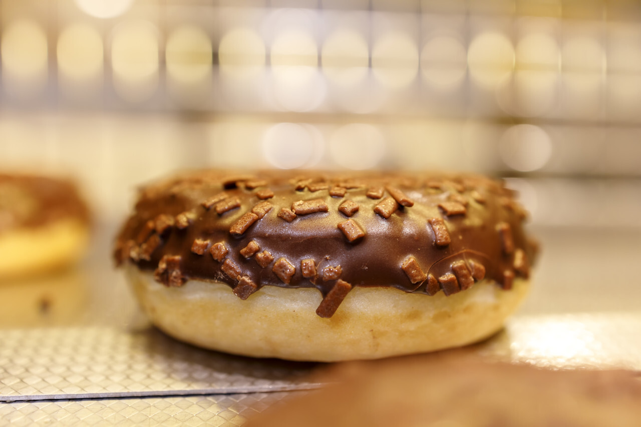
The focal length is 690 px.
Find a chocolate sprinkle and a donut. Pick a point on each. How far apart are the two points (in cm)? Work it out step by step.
Chocolate sprinkle: at (333, 299), depth ≈ 14.2 cm
Donut: at (325, 260), depth ≈ 14.3 cm
Offset across the image ≈ 0.8 cm
Depth offset = 14.3 - 14.2 = 0.1 cm
Distance = sqrt(offset across the image^2 + depth offset^2) = sqrt(0.8^2 + 0.1^2) = 0.8 cm
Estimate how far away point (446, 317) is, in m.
0.15
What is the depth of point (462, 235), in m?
0.15
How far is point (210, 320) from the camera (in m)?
0.15
